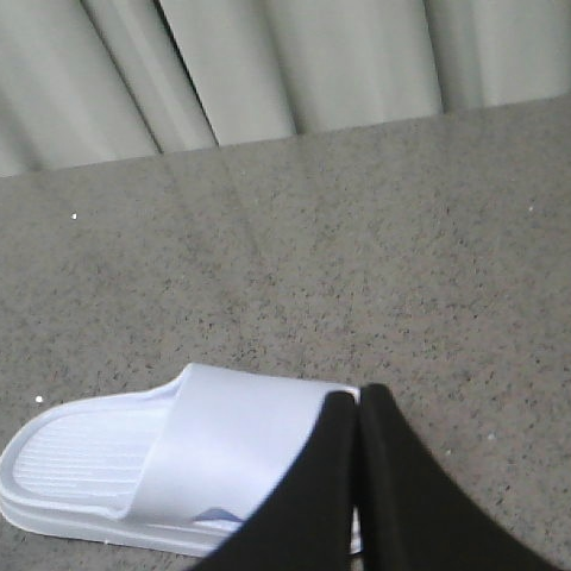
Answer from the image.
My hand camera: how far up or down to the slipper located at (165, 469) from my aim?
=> Estimate: 115mm down.
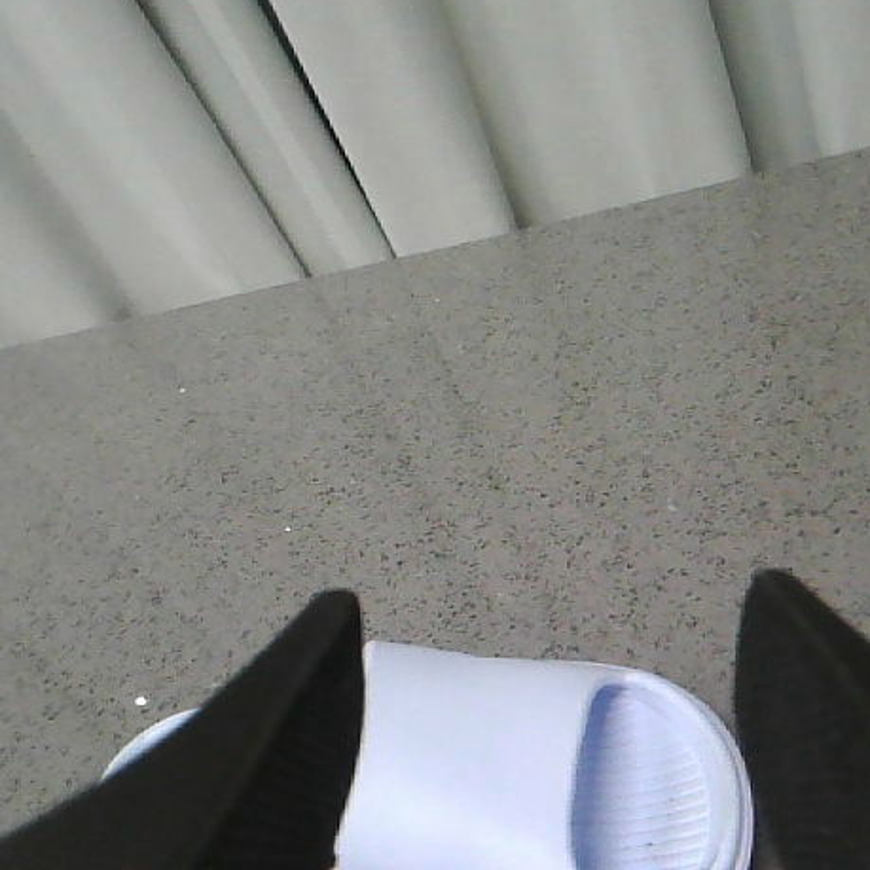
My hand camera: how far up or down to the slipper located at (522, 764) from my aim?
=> Estimate: 131mm down.
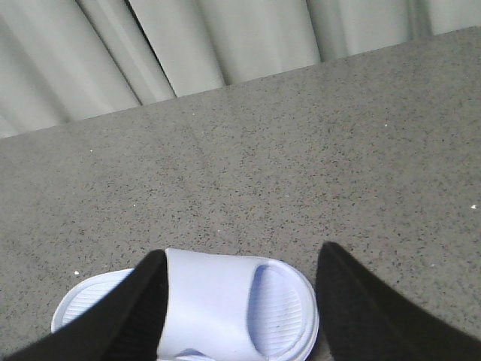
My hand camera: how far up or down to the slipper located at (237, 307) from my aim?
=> Estimate: 117mm down.
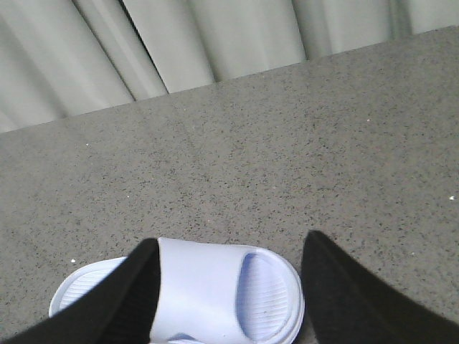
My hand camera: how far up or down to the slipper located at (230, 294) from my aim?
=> Estimate: 117mm down.
